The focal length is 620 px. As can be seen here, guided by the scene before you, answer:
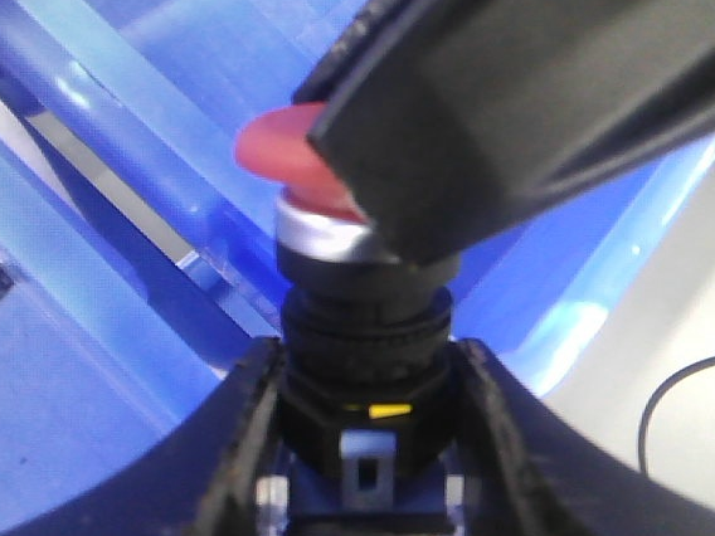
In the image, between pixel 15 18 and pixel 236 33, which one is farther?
pixel 236 33

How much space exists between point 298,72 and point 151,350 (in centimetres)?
28.5

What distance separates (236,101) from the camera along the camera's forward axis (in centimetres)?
39.0

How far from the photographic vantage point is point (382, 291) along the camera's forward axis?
9.2 cm

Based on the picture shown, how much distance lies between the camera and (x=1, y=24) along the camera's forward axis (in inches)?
8.08

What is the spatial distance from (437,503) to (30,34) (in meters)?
0.193

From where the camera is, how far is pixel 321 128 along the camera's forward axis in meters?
0.079

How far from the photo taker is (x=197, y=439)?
0.260 ft

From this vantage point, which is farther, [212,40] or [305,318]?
[212,40]

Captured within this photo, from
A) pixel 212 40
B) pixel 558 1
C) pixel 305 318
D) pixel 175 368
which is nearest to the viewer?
pixel 558 1

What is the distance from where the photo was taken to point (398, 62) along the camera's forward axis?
0.248ft

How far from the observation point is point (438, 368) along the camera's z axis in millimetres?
103

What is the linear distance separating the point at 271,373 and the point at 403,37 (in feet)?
0.178

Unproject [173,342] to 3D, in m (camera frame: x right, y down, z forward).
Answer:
(-0.050, 0.020, 0.171)

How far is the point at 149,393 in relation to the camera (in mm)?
166

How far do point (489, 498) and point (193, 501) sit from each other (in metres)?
0.042

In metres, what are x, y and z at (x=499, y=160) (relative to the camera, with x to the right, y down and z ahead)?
(0.018, -0.014, 0.080)
